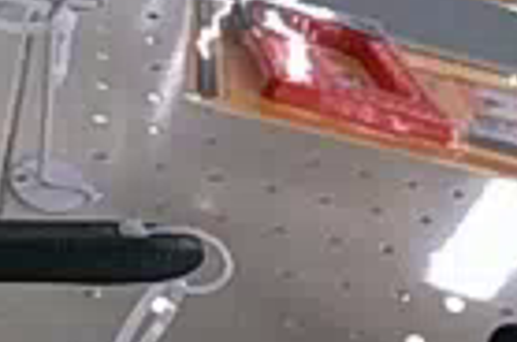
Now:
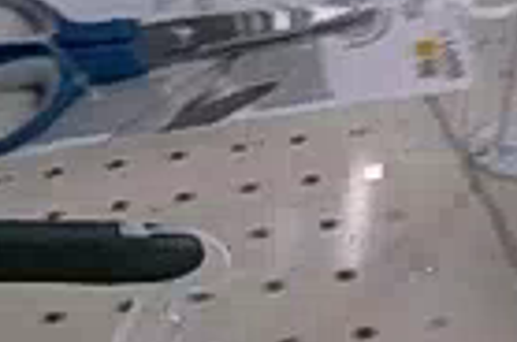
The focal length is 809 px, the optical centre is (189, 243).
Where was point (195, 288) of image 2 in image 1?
out of view
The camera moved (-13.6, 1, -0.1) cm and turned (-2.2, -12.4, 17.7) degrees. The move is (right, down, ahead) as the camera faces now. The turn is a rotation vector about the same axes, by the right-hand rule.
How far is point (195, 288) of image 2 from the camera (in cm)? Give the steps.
Match in image 1: out of view, so can't triangulate
Depth by eye: about 32.1 cm
